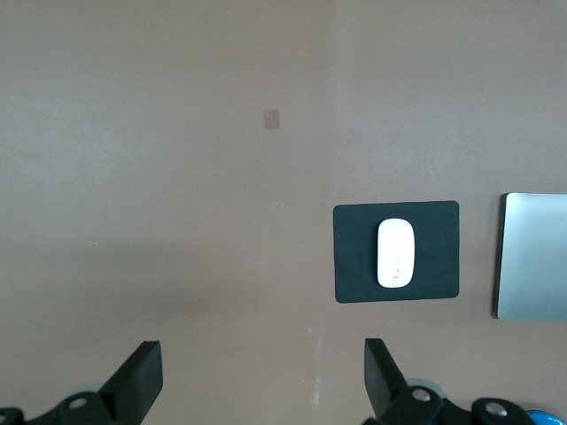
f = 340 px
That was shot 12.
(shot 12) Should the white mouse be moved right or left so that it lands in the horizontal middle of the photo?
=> left
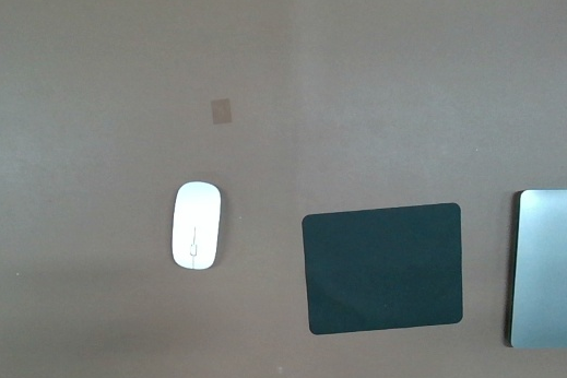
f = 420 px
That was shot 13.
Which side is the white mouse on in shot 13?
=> left
